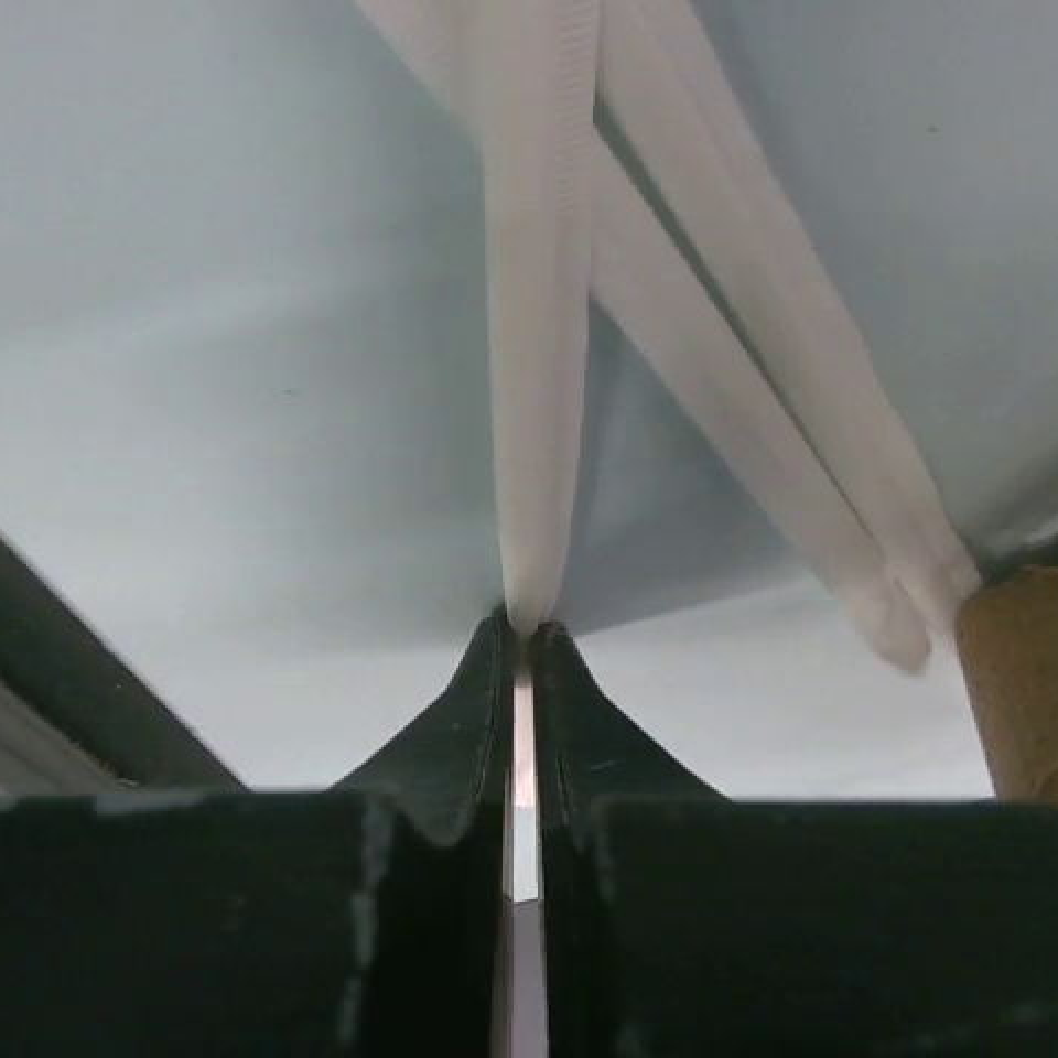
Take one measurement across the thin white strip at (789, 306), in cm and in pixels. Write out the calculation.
Real size ~ 1.1 cm
Opposite edges: (745, 329), (831, 285)
Size in the image = sqrt((831 - 745)**2 + (329 - 285)**2) = 97 px
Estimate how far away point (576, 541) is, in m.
0.135
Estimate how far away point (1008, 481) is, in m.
0.137
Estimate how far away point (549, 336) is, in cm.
10.2
